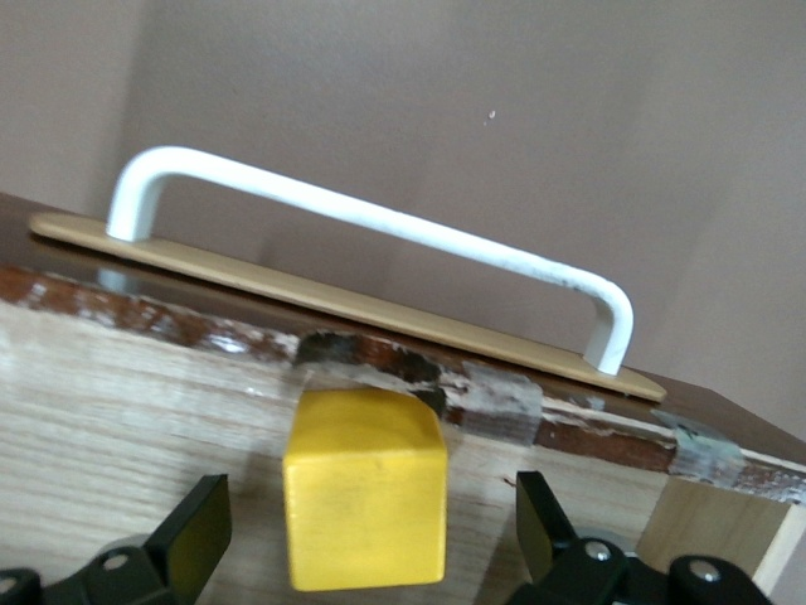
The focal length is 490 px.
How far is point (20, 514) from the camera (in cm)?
19.1
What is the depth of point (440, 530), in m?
0.15
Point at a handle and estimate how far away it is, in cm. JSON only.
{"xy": [144, 177], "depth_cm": 13.6}
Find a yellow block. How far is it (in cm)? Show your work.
Position in the image: (365, 460)
Edges: (285, 492), (446, 485)
Span in pixels = √((446 − 285)² + (492 − 485)²) = 161 px
True span ≈ 4.8 cm
Distance = focal length × true span / span in pixels = 490 × 4.8 / 161 = 14.6 cm
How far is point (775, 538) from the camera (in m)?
0.17
